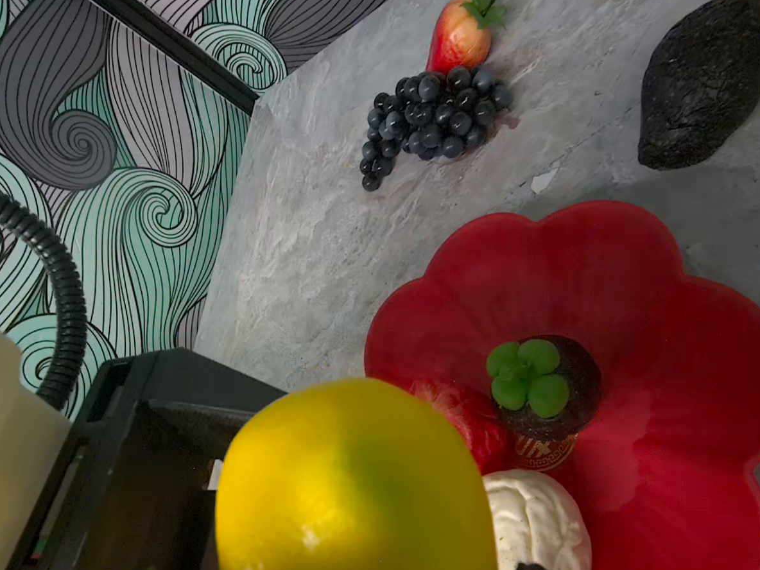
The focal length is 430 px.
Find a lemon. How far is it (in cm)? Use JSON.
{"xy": [354, 508], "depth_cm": 7.1}
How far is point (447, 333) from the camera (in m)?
0.343
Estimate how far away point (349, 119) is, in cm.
55.6
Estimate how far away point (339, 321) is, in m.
0.468
